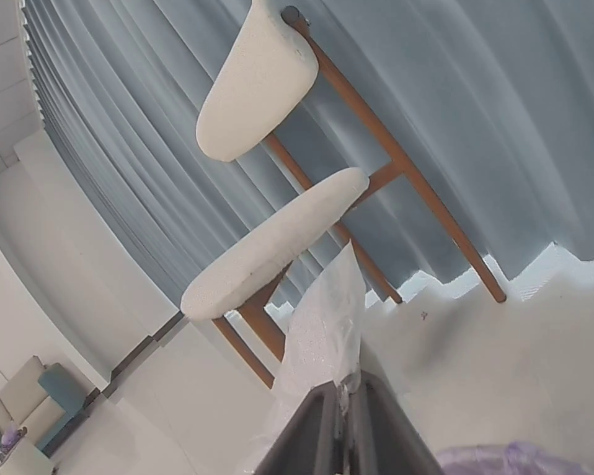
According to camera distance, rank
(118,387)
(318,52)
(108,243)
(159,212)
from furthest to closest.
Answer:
1. (108,243)
2. (118,387)
3. (159,212)
4. (318,52)

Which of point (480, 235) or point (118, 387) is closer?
point (480, 235)

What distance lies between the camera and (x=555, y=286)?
52.5 centimetres

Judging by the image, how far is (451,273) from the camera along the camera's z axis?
2.493 feet

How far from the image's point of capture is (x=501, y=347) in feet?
1.713

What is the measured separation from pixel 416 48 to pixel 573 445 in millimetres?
682

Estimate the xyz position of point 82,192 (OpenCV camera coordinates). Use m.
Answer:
(-2.525, -0.493, 3.443)

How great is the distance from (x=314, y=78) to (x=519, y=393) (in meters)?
0.654

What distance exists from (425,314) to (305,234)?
546 millimetres

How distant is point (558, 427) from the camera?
0.325m

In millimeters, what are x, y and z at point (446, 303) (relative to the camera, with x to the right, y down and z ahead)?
(379, 173, 760)

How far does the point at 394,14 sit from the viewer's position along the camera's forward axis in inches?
18.96

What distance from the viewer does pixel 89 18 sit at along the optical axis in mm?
1084

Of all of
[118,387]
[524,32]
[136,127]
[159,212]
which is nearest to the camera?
[524,32]

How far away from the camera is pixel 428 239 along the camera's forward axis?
2.430ft

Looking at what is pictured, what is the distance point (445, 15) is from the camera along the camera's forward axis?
1.294 feet

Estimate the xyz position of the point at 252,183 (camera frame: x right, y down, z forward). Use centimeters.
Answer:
(-14.3, -17.0, 100.8)

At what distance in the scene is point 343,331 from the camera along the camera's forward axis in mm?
85

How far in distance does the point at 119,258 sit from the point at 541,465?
4041 millimetres

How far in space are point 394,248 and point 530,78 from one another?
1.855 feet

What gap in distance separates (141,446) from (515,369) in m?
1.632

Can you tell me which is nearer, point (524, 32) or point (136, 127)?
point (524, 32)

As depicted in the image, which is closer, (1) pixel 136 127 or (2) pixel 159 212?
(1) pixel 136 127
